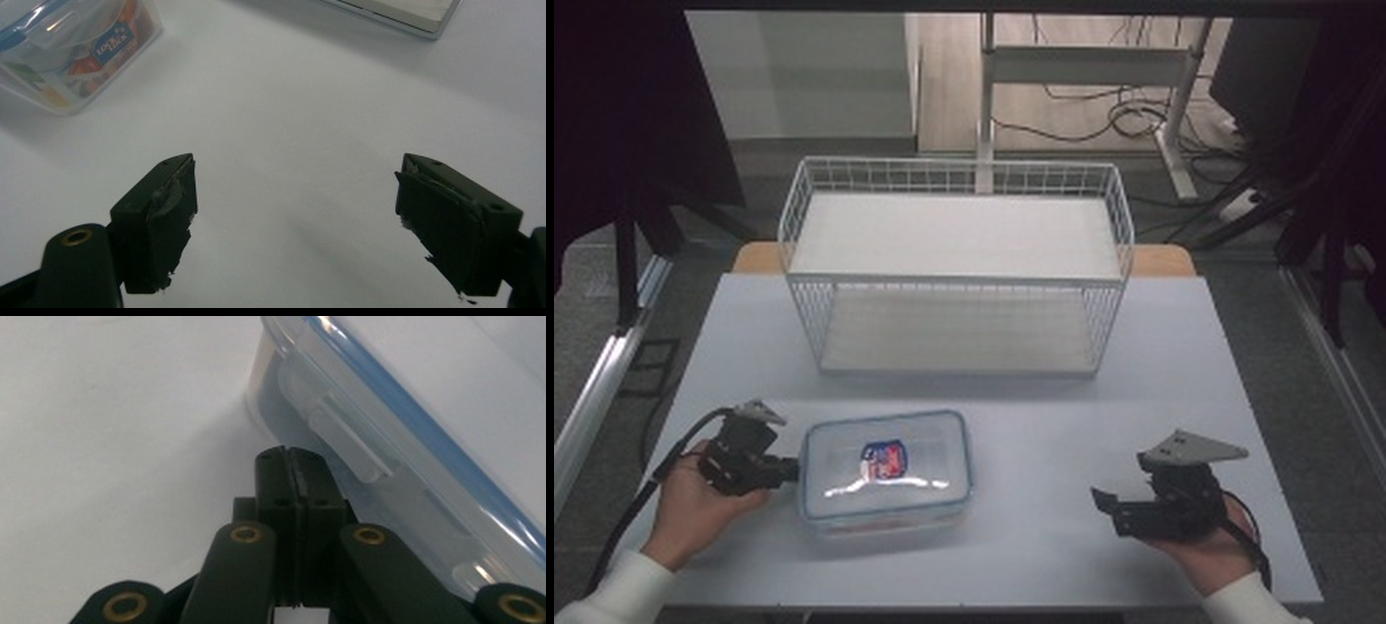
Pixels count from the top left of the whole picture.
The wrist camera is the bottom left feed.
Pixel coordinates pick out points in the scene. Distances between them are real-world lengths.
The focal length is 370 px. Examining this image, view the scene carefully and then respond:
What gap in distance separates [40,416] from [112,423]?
22 mm

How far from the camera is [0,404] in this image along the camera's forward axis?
113mm

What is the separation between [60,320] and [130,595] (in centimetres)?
10.6

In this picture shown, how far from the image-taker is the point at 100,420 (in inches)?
4.68

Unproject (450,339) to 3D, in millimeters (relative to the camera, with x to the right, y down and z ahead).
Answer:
(74, -55, 158)

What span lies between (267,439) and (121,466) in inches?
1.87

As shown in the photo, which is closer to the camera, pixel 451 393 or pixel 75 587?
pixel 75 587

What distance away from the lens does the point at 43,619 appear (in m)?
0.102

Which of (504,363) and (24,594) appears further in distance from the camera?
(504,363)

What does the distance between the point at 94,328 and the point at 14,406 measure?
3.7 centimetres

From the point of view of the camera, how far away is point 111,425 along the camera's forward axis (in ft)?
0.391

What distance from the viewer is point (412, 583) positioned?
6.4cm

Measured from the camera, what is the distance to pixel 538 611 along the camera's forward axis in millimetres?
60

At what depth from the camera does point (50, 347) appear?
121 millimetres

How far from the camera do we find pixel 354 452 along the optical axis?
9.4 cm

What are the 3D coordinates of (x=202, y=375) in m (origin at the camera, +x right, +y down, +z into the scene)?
(-0.025, -0.033, 0.130)

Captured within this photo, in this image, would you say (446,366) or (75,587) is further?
(446,366)
